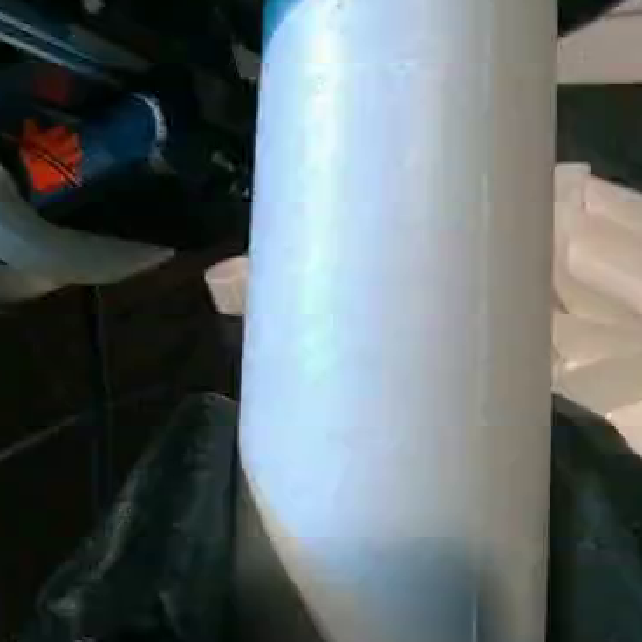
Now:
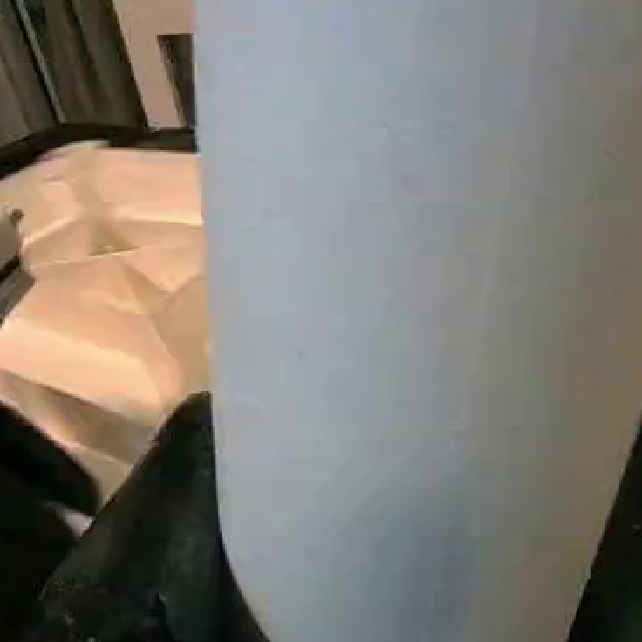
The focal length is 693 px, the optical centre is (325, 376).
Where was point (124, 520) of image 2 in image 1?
on the gripper
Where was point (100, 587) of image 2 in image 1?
on the gripper
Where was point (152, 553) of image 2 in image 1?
on the gripper
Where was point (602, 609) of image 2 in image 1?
on the gripper
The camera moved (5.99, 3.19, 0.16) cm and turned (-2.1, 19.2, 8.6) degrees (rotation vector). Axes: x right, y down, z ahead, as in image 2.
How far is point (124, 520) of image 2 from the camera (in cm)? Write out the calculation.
Same point in image 1: it moves with the camera, so can't triangulate
Depth ≈ 7.0 cm
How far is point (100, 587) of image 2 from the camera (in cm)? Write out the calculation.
Same point in image 1: it moves with the camera, so can't triangulate
Depth ≈ 6.1 cm
